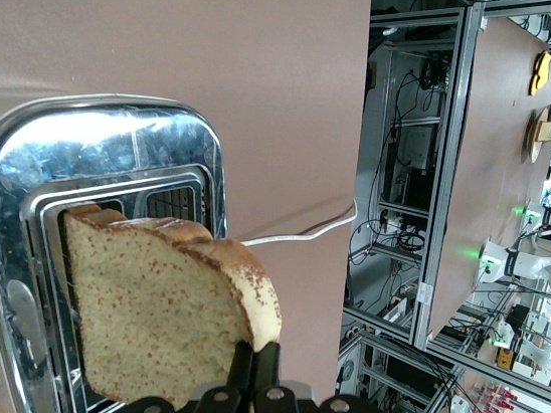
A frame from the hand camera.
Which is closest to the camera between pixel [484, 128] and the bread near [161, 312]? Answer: The bread near [161, 312] is nearer the lens.
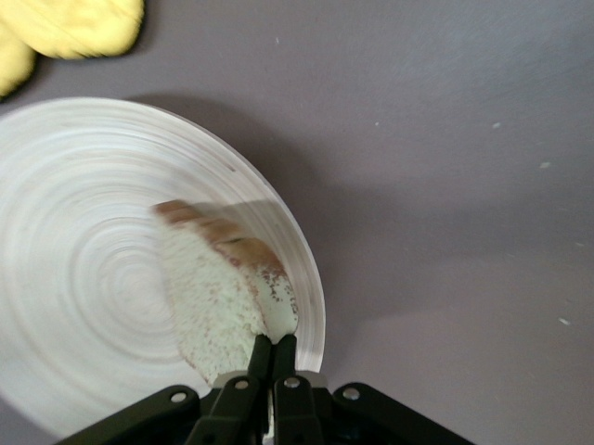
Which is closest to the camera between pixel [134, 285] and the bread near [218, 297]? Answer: The bread near [218, 297] is nearer the lens.
